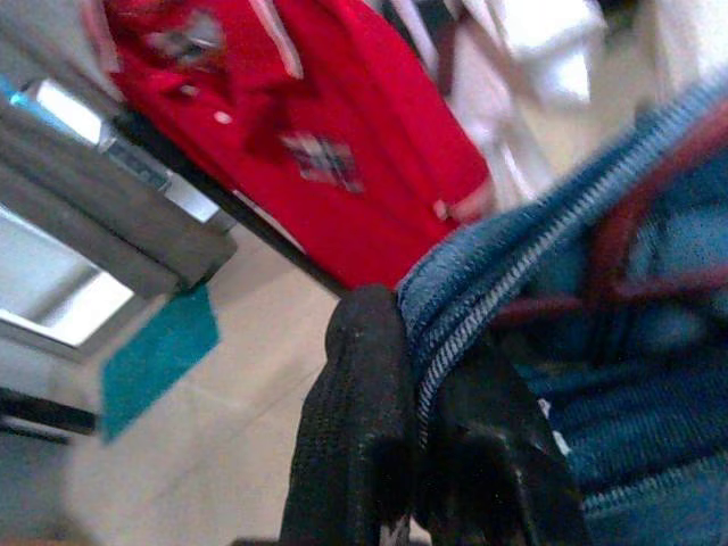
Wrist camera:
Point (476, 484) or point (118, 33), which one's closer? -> point (476, 484)
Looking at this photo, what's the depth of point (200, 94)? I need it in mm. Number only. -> 476
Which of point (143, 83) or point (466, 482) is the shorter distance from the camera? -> point (466, 482)
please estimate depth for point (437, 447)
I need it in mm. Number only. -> 65
